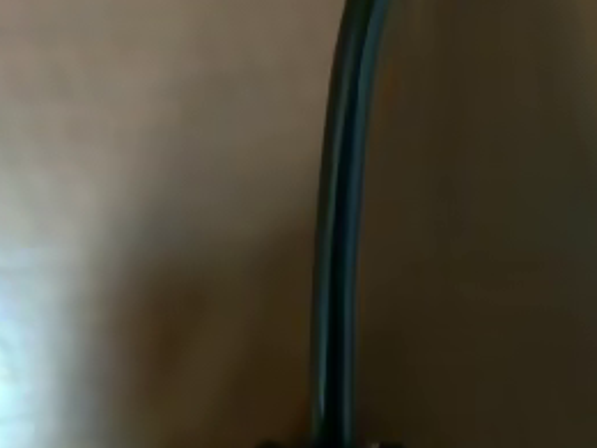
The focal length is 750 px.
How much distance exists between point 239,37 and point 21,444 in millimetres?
60

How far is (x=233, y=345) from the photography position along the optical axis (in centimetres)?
10.0

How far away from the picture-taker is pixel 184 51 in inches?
3.78

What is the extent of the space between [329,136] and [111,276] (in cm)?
3.4

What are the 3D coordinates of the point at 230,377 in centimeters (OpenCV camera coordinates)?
(-0.9, 2.0, 10.0)

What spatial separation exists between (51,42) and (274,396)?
5.3cm

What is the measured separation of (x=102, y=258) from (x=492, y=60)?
0.057m

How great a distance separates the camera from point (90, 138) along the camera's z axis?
96 mm

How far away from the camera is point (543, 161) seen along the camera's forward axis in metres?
0.101

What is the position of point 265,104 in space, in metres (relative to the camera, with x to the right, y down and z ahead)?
(-0.004, -0.016, 0.098)

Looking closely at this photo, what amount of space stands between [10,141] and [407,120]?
50 mm

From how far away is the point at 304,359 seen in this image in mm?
100

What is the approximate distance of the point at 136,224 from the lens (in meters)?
0.098

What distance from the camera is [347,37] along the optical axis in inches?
3.78

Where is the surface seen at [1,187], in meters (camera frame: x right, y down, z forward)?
(-0.037, -0.005, 0.094)

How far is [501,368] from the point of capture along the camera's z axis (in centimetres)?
10.4

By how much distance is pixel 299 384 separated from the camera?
0.328ft
